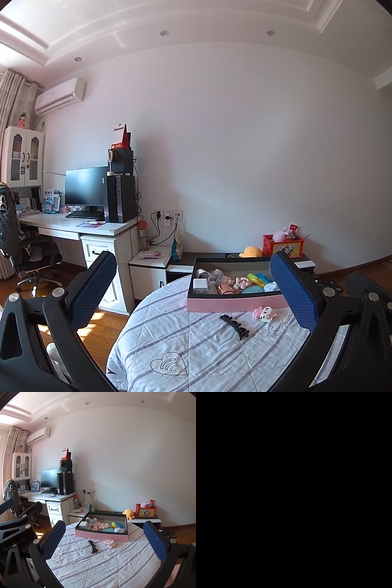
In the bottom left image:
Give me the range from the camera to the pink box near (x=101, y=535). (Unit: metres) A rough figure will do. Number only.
0.42
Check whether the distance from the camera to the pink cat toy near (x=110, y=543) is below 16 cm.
No
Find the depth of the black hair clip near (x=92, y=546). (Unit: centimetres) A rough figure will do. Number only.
37
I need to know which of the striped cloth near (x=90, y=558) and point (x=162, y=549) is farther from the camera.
striped cloth near (x=90, y=558)
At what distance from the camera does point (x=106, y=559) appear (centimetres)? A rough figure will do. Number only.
30
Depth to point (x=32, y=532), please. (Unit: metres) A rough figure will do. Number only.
0.07
